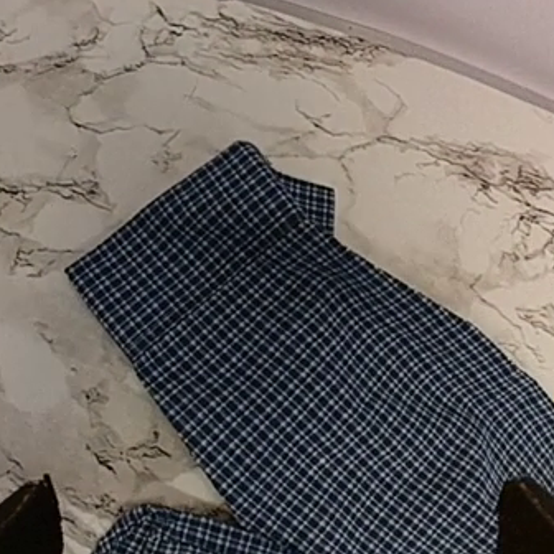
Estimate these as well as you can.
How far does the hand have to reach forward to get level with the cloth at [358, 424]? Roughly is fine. ~4 in
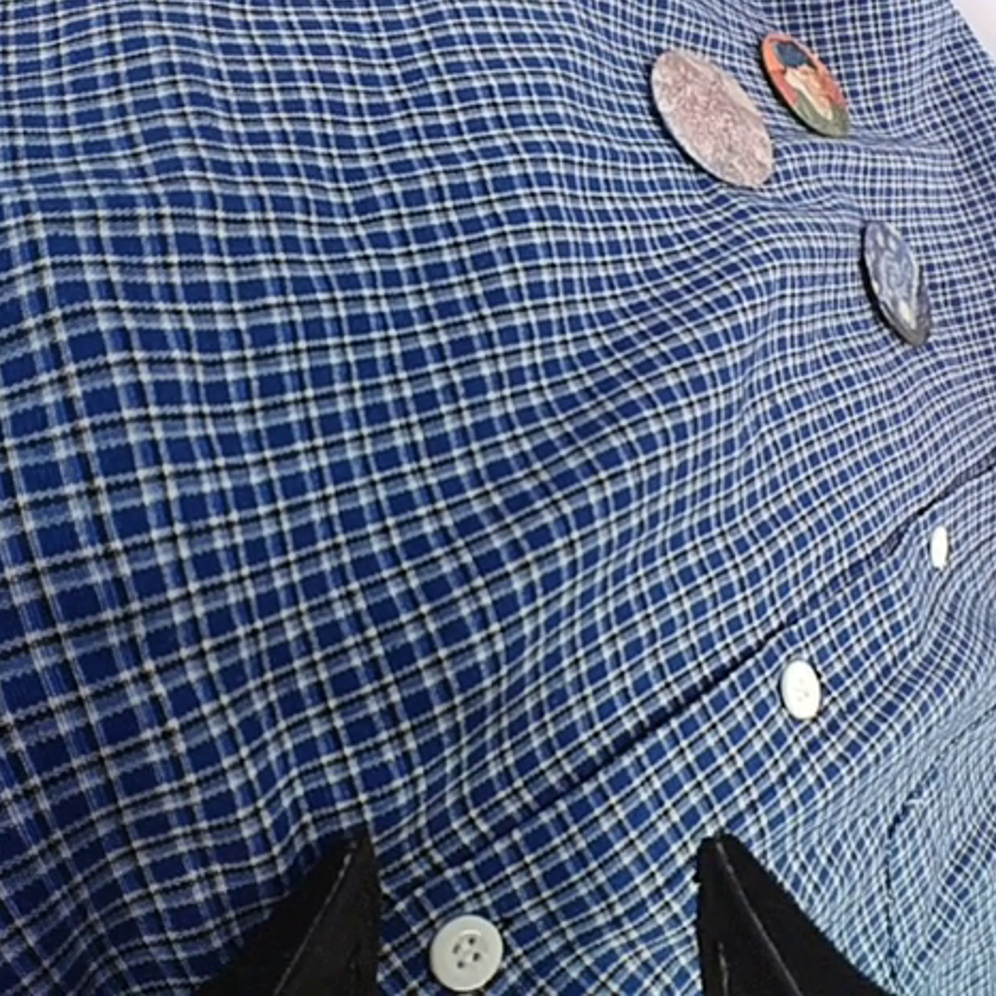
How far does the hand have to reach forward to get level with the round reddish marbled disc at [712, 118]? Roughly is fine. ~5 in
